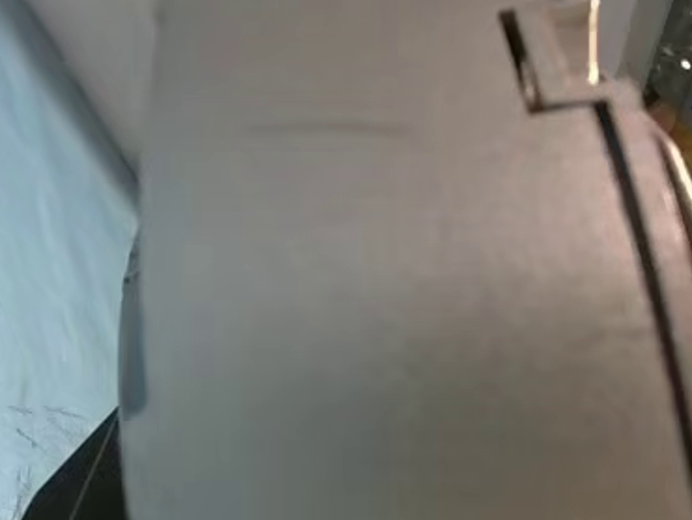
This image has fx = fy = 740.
The camera is separated from the surface at column 223, row 279 by 62 millimeters.
The distance between the lens and the surface at column 558, row 444 is 58 millimeters.
The camera depth at the surface at column 219, row 360 is 61 millimeters.
The range from the camera to the surface at column 619, row 285 is 60 millimeters.
The segment joining the surface at column 285, row 150 and the surface at column 223, row 279 has a length of 12 millimeters.
The surface at column 273, row 346 appears at a camera distance of 61 millimeters.
